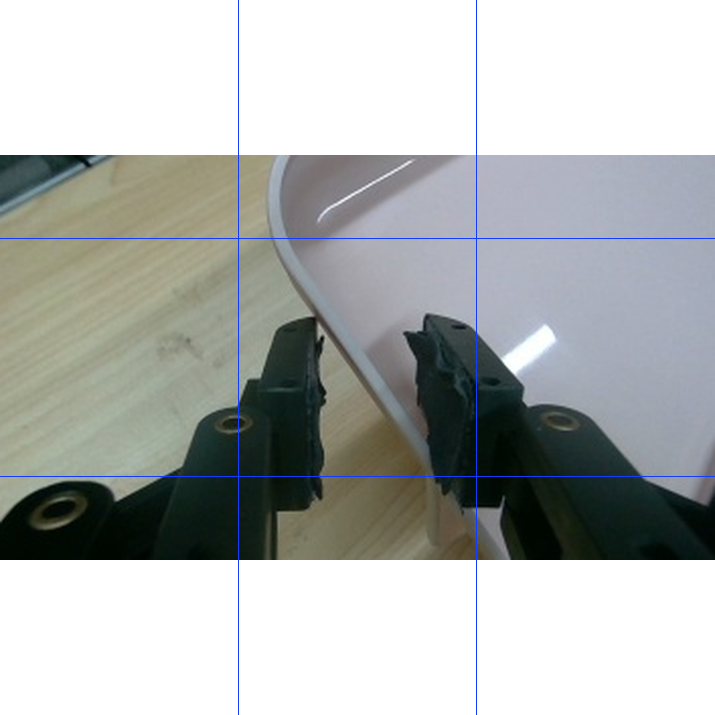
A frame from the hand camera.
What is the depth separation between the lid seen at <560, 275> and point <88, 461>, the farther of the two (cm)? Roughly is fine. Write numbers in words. three centimetres
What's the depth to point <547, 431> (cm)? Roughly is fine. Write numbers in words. eight centimetres
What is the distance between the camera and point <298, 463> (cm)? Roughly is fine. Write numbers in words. eight centimetres
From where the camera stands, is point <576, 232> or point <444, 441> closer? point <444, 441>
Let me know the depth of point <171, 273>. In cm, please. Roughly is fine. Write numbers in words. twenty-four centimetres
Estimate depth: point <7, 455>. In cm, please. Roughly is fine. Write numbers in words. twenty centimetres
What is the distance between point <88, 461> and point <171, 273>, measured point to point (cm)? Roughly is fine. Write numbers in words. eleven centimetres
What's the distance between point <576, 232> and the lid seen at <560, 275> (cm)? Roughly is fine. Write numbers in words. two centimetres
